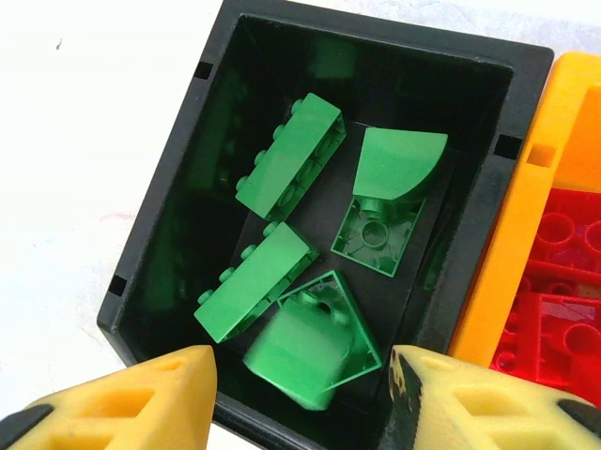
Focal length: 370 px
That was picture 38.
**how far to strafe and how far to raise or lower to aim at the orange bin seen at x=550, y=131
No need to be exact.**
Right 7 cm and up 5 cm.

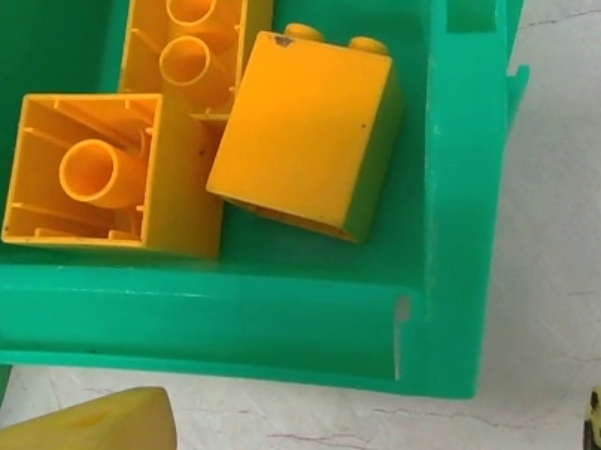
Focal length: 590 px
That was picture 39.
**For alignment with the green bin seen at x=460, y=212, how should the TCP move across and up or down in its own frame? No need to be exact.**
Right 1 cm and up 3 cm.

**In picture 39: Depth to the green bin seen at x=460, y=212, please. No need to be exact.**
9 cm.

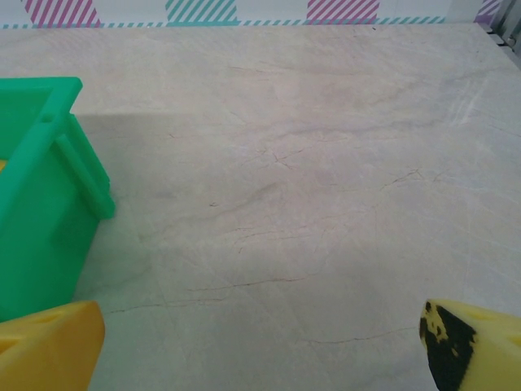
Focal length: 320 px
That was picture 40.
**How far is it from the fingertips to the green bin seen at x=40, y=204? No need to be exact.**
11 cm.

